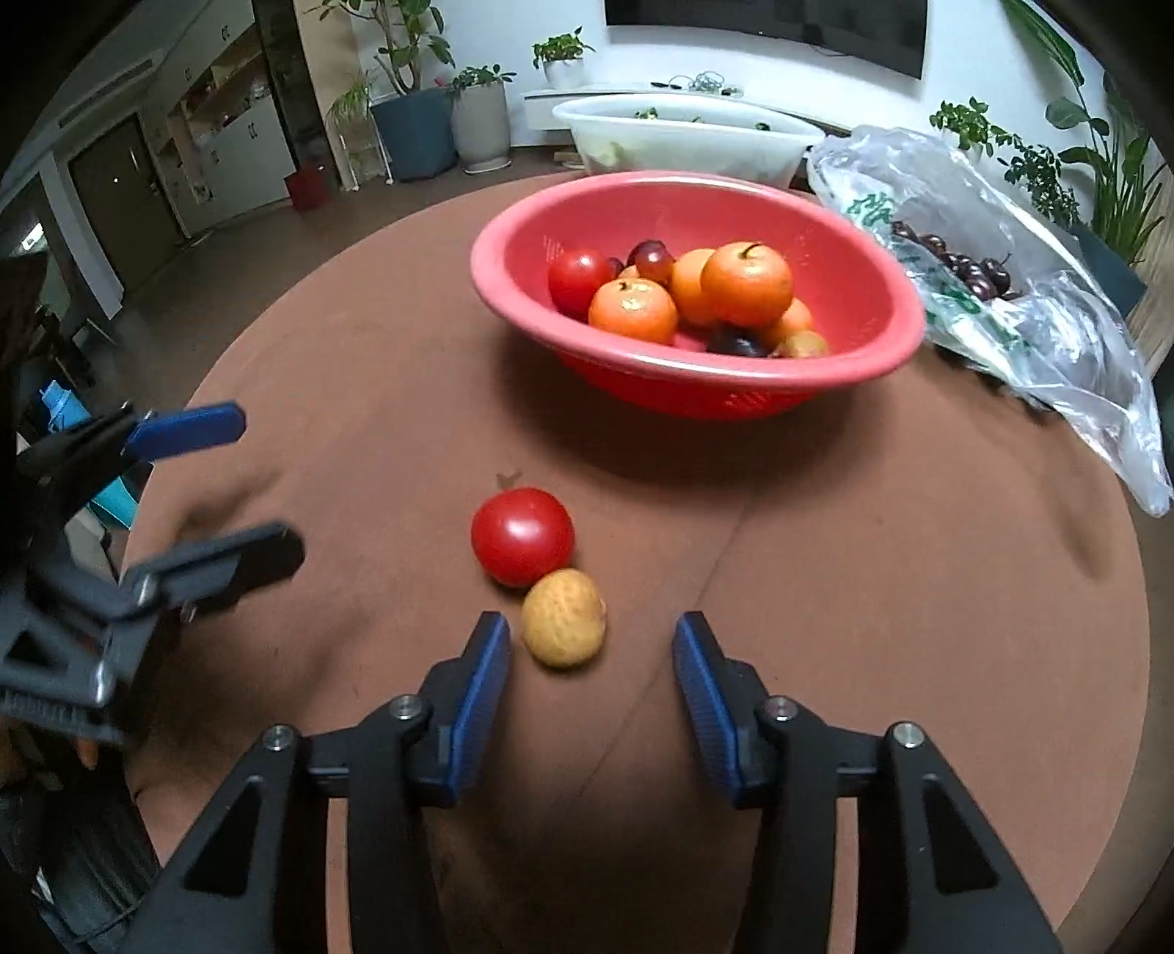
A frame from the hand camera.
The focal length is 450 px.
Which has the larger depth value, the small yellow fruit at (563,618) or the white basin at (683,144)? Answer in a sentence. From the camera's viewpoint, the farther of the small yellow fruit at (563,618) and the white basin at (683,144) is the white basin.
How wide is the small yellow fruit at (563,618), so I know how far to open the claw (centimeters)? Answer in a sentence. The true width of the small yellow fruit at (563,618) is 2.5 cm.
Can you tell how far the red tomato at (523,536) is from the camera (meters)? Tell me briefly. The red tomato at (523,536) sits 0.125 m from the camera.
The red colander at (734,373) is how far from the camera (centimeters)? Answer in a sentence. The red colander at (734,373) has a depth from the camera of 10.9 cm.
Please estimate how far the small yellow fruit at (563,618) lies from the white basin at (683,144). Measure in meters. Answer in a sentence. The straight-line distance between the small yellow fruit at (563,618) and the white basin at (683,144) is 0.304 m.
